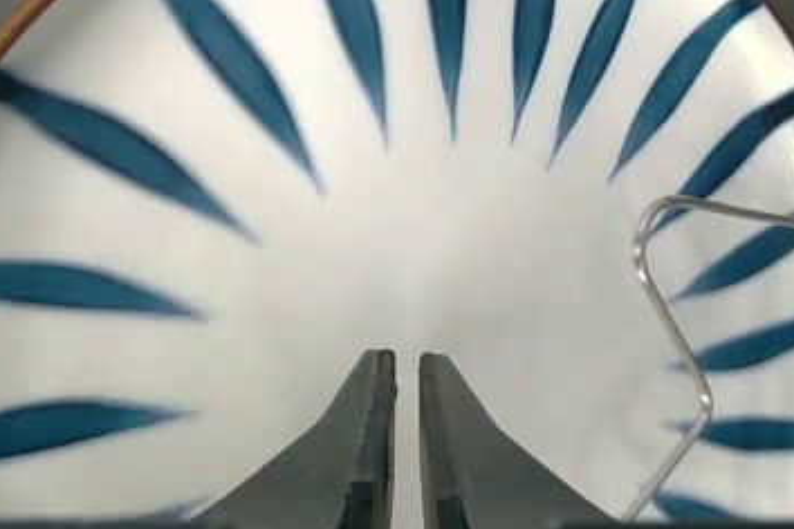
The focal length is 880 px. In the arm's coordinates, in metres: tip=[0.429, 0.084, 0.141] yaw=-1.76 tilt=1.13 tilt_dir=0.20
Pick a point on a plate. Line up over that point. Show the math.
Plate: pixel (373, 93)
Going straight down, the gripper lands at: (690, 368)
Offset right in the picture ≈ -0.002 m
Offset up in the picture ≈ 0.048 m
Picture right, in the arm's axes = (cos(yaw), sin(yaw)) = (cos(-1.76), sin(-1.76)) = (-0.188, -0.982)
Picture up, in the arm's axes = (-sin(yaw), cos(yaw)) = (0.982, -0.188)
Move = offset right · picture right + offset up · picture up = -0.002 · (-0.188, -0.982) + 0.048 · (0.982, -0.188) = (0.048, -0.007) m
New position = tip + move = (0.429, 0.084) + (0.048, -0.007) = (0.477, 0.077) m
Length of the move = √(0.048² + (-0.007)²) = 0.049 m
Lined up to begin with (within 0.02 m)? 0.049 ≥ 0.02, so no
